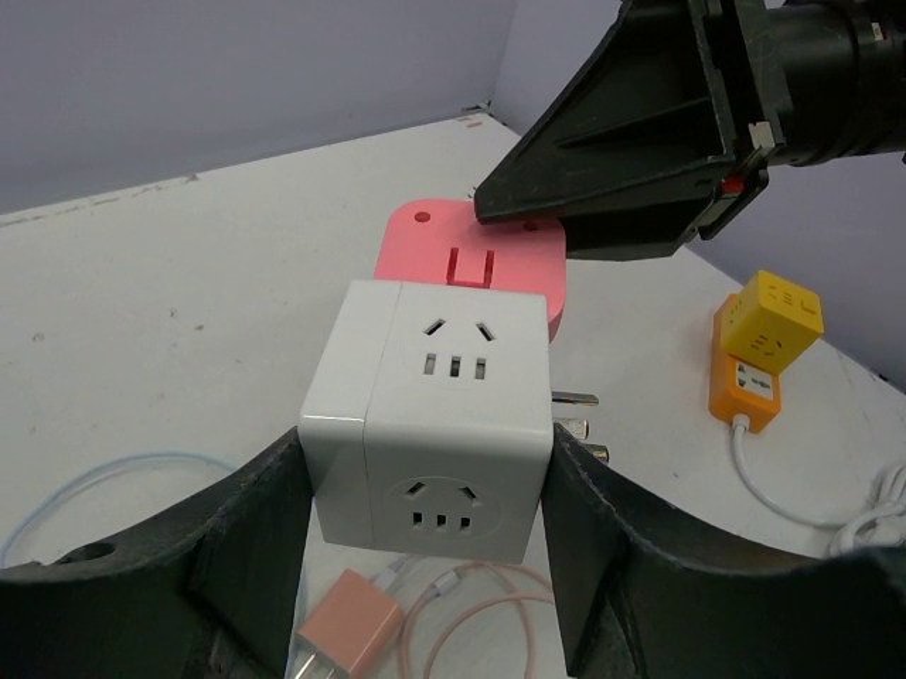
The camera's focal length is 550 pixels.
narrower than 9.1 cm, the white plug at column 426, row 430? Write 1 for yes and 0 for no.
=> 1
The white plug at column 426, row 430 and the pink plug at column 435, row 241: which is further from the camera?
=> The pink plug
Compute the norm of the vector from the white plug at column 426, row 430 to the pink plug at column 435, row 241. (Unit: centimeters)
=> 8.8 cm
